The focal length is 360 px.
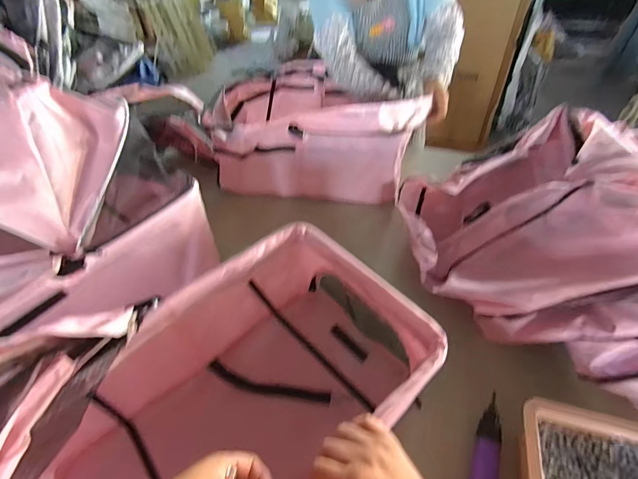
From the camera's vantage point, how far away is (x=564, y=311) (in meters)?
0.619

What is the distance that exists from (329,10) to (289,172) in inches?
18.95

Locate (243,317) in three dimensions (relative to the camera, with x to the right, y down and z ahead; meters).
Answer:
(-0.147, 0.153, 0.694)

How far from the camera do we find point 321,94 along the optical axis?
1158mm

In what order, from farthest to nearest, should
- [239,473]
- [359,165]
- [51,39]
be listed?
1. [51,39]
2. [359,165]
3. [239,473]

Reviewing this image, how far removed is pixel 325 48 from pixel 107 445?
1074mm

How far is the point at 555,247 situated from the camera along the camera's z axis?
631 mm

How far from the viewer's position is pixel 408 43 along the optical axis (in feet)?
3.608

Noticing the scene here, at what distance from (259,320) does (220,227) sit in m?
0.490

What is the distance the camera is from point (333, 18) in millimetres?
1003

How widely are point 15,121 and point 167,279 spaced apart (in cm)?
36.6

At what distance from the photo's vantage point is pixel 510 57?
231.1 cm

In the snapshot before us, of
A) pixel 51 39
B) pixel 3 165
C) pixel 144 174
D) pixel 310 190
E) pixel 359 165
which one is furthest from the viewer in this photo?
pixel 51 39

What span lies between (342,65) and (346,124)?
270 millimetres

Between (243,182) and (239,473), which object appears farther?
(243,182)

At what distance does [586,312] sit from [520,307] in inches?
3.97

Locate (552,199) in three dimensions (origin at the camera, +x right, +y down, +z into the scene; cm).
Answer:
(43.7, -7.4, 66.5)

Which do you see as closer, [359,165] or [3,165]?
[3,165]

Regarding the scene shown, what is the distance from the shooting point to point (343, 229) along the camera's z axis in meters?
1.081

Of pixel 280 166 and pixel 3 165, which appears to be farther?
pixel 280 166

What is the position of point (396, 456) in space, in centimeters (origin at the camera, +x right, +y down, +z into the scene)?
(8.2, 23.0, 37.8)

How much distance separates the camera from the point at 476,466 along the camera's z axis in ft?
1.788

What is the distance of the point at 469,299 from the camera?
27.36 inches
